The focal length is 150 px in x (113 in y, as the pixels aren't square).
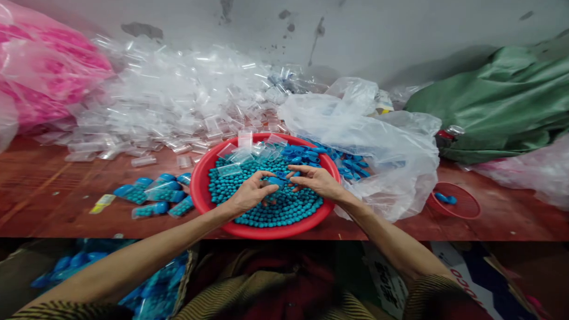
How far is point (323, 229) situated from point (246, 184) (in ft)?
0.887

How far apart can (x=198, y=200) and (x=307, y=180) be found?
0.217 m

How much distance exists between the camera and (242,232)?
25.2 cm

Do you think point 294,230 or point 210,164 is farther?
point 210,164

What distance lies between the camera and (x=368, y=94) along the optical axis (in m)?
0.418

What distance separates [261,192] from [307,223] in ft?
0.406

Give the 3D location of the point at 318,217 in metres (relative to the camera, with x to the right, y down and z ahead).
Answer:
(0.067, 0.151, 0.287)

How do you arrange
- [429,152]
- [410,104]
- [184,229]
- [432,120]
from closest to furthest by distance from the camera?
[184,229] < [429,152] < [432,120] < [410,104]

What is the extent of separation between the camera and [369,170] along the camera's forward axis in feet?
1.677

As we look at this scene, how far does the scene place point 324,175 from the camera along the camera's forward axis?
26.6 cm

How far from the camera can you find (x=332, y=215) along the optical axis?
1.337ft

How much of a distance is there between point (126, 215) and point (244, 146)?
36.3cm

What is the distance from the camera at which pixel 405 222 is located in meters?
0.416

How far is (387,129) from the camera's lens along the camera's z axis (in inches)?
12.73

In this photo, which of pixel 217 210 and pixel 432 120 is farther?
pixel 432 120

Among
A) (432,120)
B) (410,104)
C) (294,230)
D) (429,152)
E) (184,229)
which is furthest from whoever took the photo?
(410,104)

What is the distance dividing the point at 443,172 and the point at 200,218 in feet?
2.691

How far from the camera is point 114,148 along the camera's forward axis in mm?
442

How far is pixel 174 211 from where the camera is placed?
35.2 centimetres

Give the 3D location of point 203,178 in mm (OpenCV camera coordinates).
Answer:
(-181, 54, 323)

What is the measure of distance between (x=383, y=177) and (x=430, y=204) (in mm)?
207

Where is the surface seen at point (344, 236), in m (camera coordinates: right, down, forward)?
(0.153, 0.261, 0.372)

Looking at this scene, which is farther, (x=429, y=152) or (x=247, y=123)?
(x=247, y=123)
